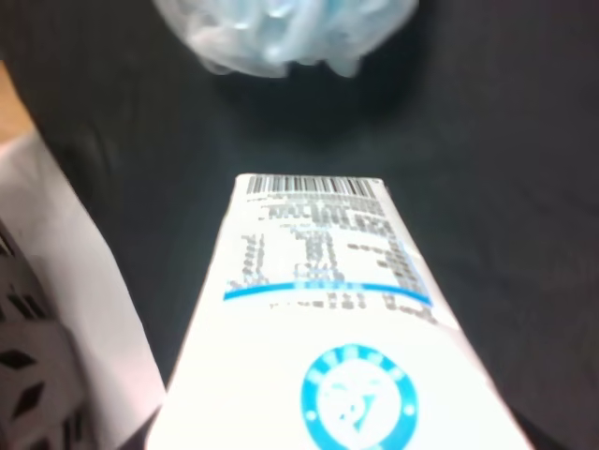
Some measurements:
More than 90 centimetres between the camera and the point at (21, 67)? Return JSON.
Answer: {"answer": false}
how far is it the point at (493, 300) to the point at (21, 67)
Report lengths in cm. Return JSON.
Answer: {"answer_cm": 33.3}
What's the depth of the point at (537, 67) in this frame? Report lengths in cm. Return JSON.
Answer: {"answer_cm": 31.3}
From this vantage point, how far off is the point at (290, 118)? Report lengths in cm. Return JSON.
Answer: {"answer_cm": 34.1}
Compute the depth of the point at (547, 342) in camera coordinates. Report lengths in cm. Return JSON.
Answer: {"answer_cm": 31.0}
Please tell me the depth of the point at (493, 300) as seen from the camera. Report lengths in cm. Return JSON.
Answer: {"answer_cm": 31.5}
